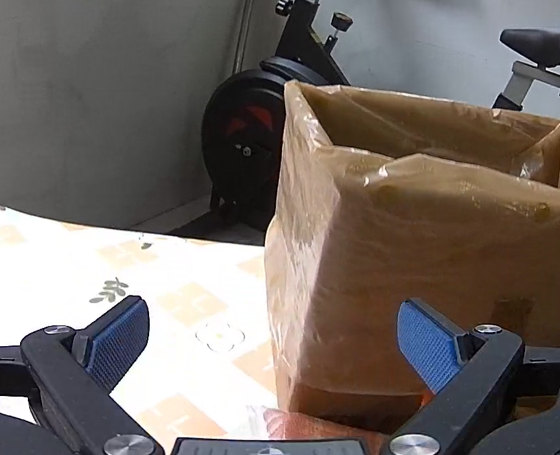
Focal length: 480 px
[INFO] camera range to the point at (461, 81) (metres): 1.22
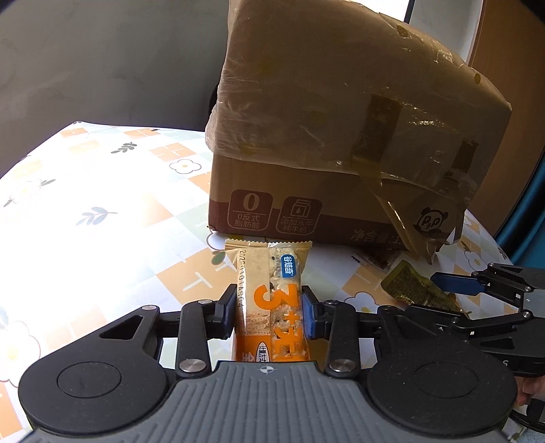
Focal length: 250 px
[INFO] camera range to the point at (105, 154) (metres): 0.30
